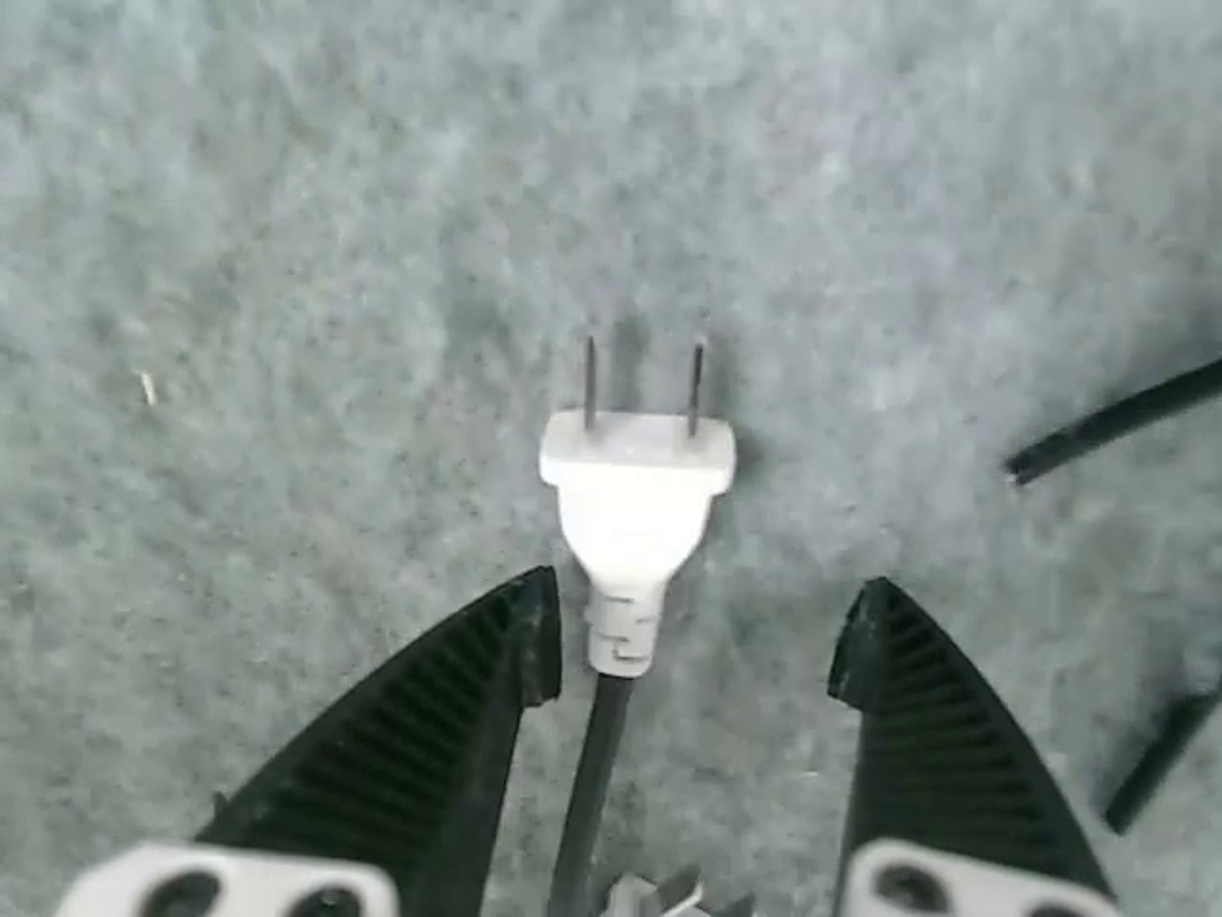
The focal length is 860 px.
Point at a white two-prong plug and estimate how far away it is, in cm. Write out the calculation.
Location: (638, 478)
Endpoints: (540, 459), (702, 532)
Size in pixels = √((702 − 540)² + (532 − 459)²) = 178 px
Actual size ≈ 2.4 cm
Depth = focal length × actual size ÷ size in pixels = 860 × 2.4 ÷ 178 = 11.6 cm
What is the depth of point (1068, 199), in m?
0.103
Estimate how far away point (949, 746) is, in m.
0.092
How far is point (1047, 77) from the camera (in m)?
0.097
